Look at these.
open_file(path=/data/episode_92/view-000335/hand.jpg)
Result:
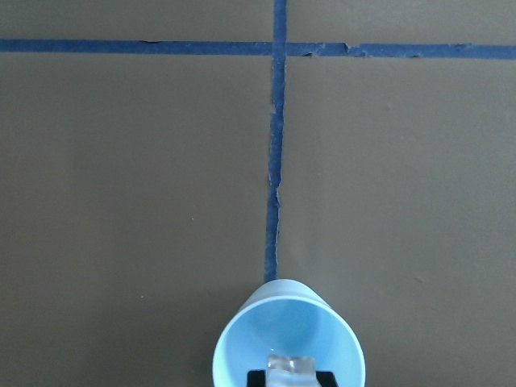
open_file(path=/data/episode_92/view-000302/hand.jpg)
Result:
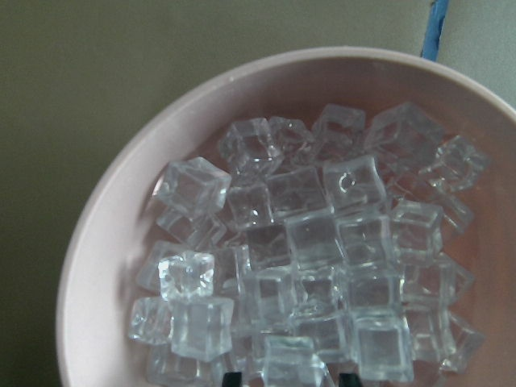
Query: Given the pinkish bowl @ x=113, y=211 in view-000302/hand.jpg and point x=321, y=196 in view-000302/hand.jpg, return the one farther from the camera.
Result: Point x=321, y=196 in view-000302/hand.jpg.
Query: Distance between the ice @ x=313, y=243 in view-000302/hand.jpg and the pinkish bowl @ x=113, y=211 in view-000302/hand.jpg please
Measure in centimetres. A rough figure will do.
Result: 9 cm.
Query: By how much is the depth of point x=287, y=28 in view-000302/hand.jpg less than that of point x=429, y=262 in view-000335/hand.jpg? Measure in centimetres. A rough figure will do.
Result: 5 cm.
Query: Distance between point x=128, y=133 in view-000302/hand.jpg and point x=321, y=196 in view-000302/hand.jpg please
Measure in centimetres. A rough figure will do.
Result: 12 cm.
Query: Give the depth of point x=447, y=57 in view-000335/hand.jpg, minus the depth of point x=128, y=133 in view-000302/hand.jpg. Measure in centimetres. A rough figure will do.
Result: 5 cm.
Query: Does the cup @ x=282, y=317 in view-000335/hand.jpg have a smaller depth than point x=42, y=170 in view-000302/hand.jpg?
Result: No.
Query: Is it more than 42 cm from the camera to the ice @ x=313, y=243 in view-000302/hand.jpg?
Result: No.
